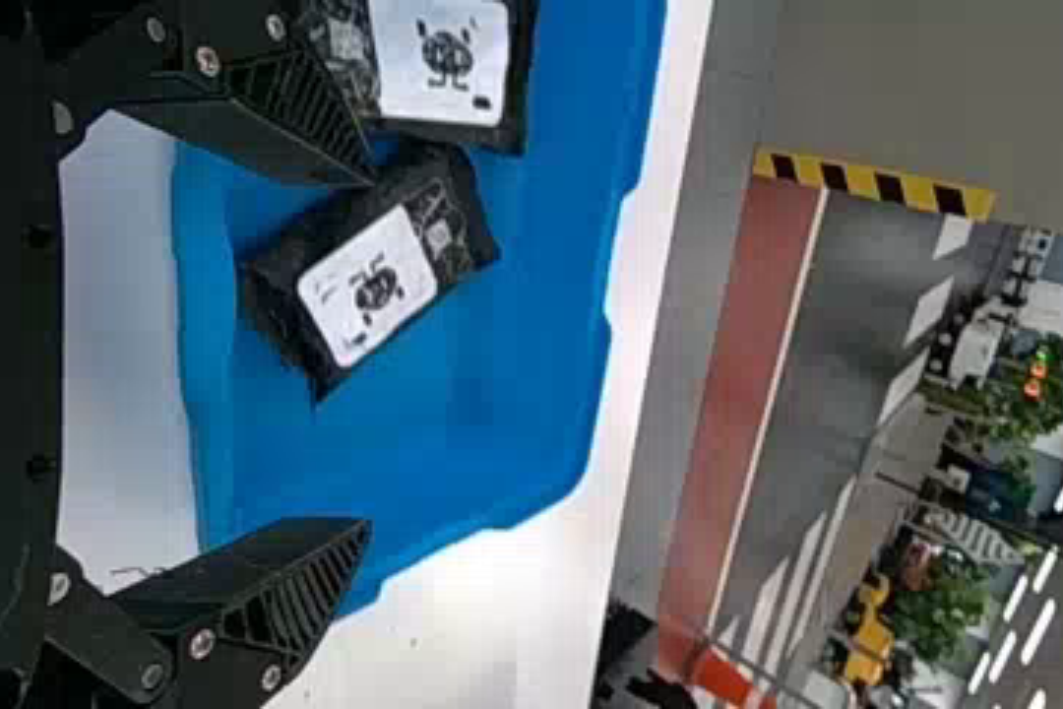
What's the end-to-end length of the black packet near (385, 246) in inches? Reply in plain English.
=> It measures roughly 5.2 inches.
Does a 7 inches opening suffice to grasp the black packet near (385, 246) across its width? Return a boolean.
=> True
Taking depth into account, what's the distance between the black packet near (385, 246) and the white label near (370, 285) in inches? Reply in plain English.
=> Best guess: 0.8 inches.
